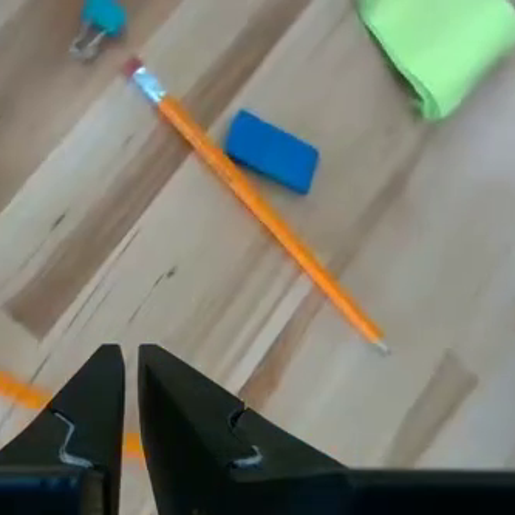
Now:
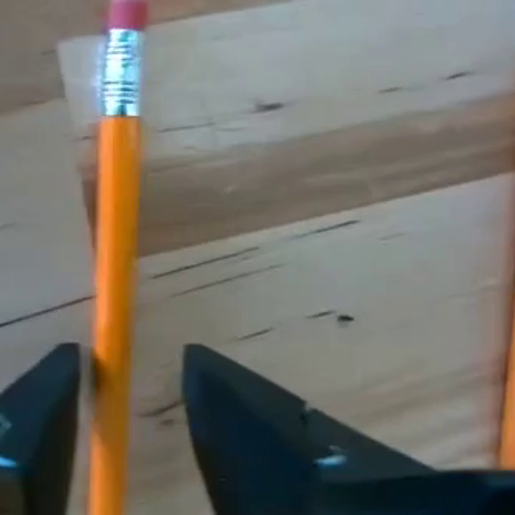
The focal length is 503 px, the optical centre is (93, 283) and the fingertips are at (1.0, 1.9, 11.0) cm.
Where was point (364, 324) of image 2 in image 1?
[181, 269]
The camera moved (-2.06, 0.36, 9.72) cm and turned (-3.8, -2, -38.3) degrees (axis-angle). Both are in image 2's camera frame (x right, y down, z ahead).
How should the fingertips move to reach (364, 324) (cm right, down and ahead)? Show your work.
Same point in image 1: (181, 269)
Lens distortion: small
Corrected for the turn = (181, 269) rotated by (3.8, 2, 38.3) degrees = (198, 301)
Shift in x = 198 - 364 = -166 px
Pixels from centre = 198 - 93 = 105 px
Depth = (focal length * move right - pixels from centre * move ahead) / shift = (503 * (-2.06) - 105 * 9.72) / (-166) = (-1036.18 - 1020.6) / (-166) = -2056.78 / (-166) = 12.4 cm
Right of the camera = (x - centre x) * depth / focal length = (364 - 93) * 12.4 / 503 = 6.7 cm
Down from the camera = (y - centre y) * depth / focal length = (324 - 283) * 12.4 / 503 = 1.0 cm
Offset = (right, down, depth) - fingertips = (6.7, 1.0, 12.4) - (1.0, 1.9, 11.0) = (5.7, -0.9, 1.4) cm
Between the fingers? no
